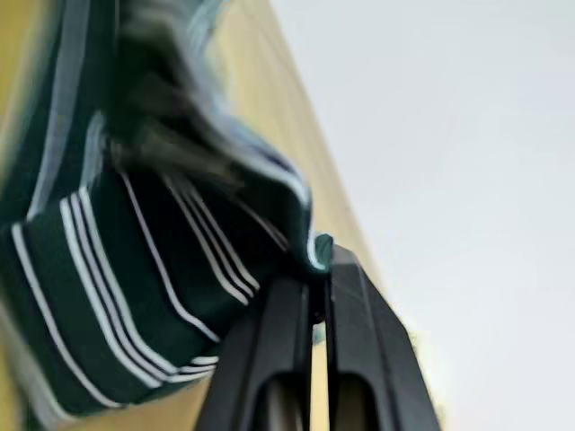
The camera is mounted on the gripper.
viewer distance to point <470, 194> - 0.616 m
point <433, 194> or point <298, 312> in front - Point <298, 312>
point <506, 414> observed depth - 0.540 m
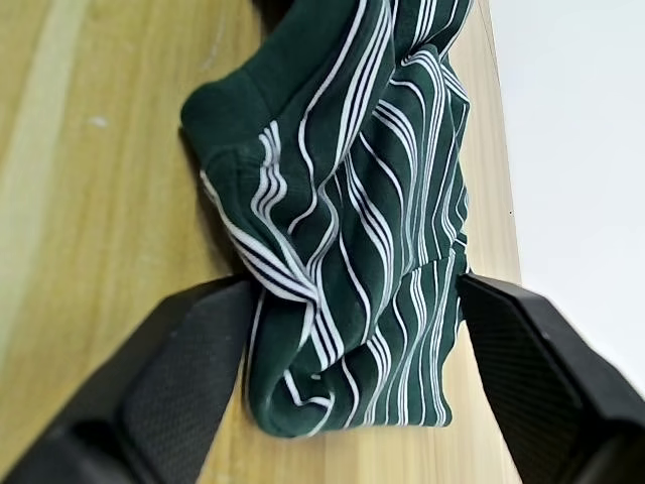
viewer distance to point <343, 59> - 0.096 m
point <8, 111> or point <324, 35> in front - Point <8, 111>
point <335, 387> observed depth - 0.117 m
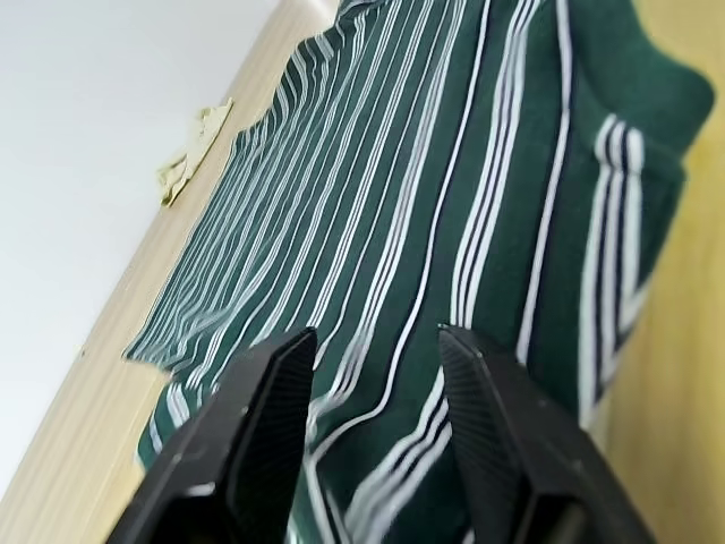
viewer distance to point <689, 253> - 0.088 m
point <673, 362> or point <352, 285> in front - Point <673, 362>
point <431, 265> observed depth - 0.131 m
